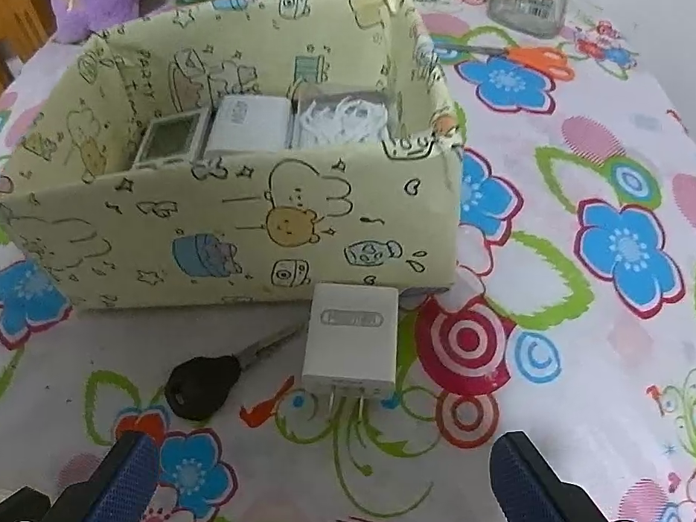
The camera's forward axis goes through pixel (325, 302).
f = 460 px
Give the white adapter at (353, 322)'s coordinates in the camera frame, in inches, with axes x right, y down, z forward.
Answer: (0.5, 0.2, 7.8)
